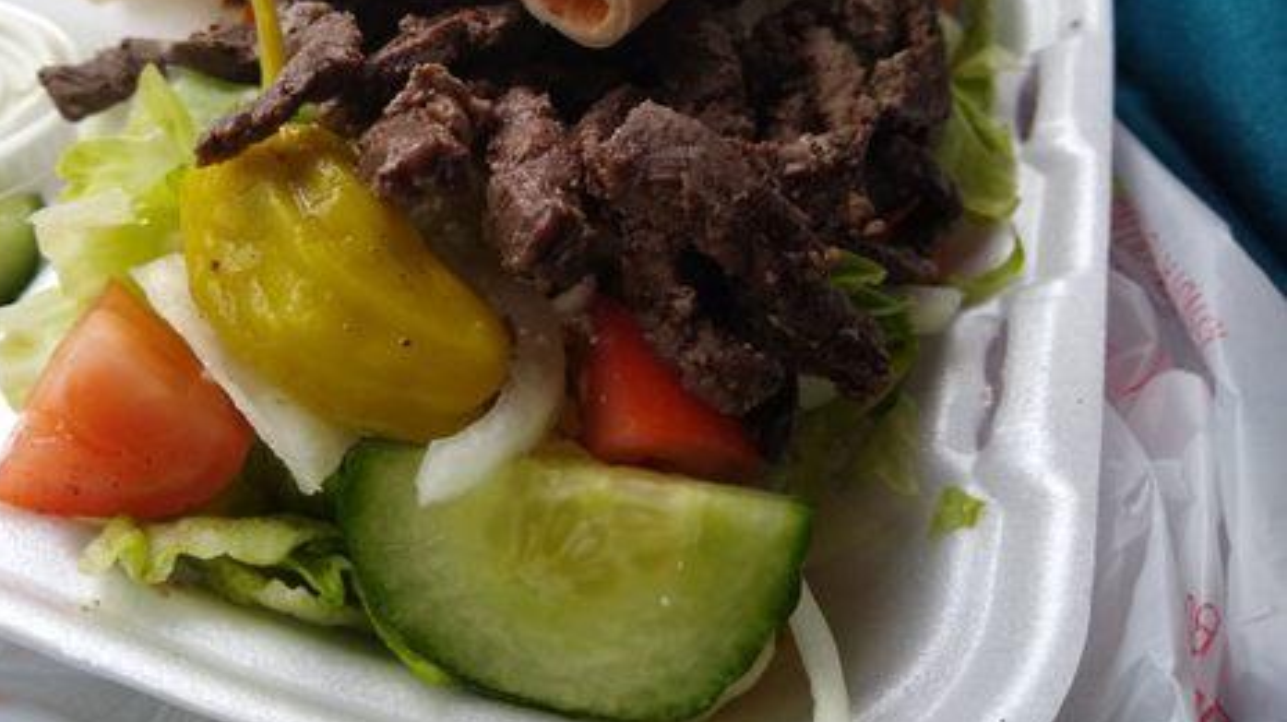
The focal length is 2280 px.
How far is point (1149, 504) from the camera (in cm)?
30.5
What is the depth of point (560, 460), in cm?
26.2
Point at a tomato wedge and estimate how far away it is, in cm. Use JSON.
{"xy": [120, 424], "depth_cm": 26.7}
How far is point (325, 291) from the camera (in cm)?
25.8
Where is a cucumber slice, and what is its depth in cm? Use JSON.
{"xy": [577, 582], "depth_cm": 25.4}
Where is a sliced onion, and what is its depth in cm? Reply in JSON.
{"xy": [244, 383], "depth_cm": 26.6}
